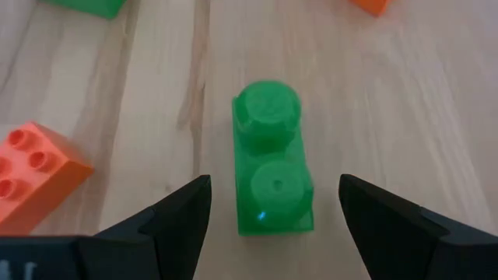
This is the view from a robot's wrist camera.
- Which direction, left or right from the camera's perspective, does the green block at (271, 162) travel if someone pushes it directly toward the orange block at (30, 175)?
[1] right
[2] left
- 2
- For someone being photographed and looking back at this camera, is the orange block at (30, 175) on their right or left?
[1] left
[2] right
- 2
